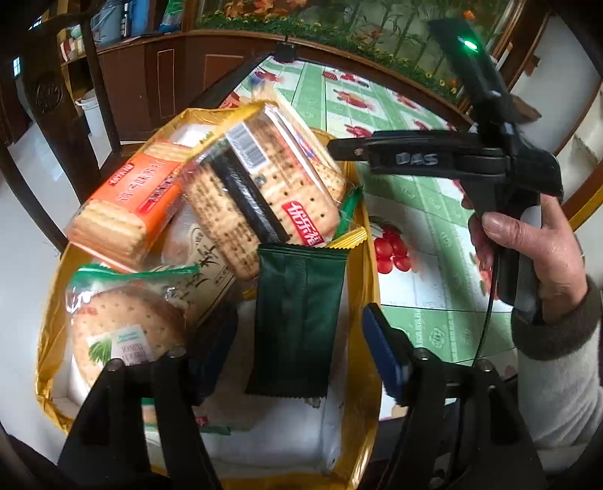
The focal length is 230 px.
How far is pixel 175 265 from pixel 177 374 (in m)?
0.063

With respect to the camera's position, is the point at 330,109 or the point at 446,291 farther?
the point at 330,109

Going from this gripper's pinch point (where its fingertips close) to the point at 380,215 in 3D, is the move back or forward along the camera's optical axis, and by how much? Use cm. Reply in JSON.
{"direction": "forward", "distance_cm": 11.4}

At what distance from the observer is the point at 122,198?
10.7cm

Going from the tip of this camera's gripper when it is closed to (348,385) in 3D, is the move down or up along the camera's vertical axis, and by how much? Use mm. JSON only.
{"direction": "down", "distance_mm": 47}

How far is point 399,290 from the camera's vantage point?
0.200 meters

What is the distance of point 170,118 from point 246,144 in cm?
153.8

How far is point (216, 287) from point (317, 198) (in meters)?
0.074

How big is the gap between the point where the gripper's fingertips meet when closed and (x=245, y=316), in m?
0.038

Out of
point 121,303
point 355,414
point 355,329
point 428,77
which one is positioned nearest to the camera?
point 121,303

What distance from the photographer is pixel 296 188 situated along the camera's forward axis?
0.123 metres

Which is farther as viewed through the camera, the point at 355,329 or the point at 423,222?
the point at 423,222

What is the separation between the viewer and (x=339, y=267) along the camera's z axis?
0.357ft

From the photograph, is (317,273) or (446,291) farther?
(446,291)

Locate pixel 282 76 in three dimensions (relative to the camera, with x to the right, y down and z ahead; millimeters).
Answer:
(-35, -382, 410)

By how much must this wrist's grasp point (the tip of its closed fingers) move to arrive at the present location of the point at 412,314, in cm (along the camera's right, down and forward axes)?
(10.5, 2.6, 6.0)

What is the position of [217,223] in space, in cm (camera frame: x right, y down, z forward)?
(-4.5, -1.4, 12.3)

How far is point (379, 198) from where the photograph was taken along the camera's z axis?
260 mm

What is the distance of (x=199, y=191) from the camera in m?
0.120

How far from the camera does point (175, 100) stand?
108.8 cm

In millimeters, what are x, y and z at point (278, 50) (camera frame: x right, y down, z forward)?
(-54, -537, 456)

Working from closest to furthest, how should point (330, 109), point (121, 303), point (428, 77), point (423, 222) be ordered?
1. point (121, 303)
2. point (423, 222)
3. point (330, 109)
4. point (428, 77)

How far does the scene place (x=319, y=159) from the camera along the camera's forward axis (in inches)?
6.07

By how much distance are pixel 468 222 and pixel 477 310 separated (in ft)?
0.496

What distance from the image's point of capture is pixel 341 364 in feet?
0.432

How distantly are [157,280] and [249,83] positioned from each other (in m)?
0.395

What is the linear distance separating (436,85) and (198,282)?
1.669m
